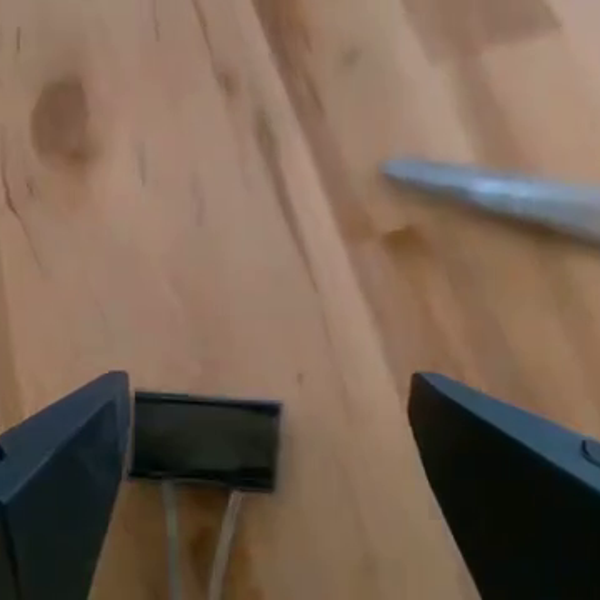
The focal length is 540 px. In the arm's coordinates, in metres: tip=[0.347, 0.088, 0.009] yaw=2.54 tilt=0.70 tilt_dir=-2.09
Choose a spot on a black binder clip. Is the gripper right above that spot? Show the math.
Black binder clip: at (207, 437)
Spot straight below the gripper: (276, 405)
Offset right in the image ~ -0.016 m
Offset up in the image ~ -0.007 m
Image right, in the arm's axes = (cos(yaw), sin(yaw)) = (cos(2.54), sin(2.54)) = (-0.824, 0.566)
Image up, in the arm's axes = (-sin(yaw), cos(yaw)) = (-0.566, -0.824)
Move = offset right * image right + offset up * image up = -0.016 * (-0.824, 0.566) + (-0.007) * (-0.566, -0.824) = (0.017, -0.003) m
Target = tip + move = (0.347, 0.088) + (0.017, -0.003) = (0.364, 0.085) m
Distance to move = sqrt(0.017**2 + (-0.003)**2) = 0.017 m
Lined up (within 0.02 m)? 0.017 < 0.02, so yes
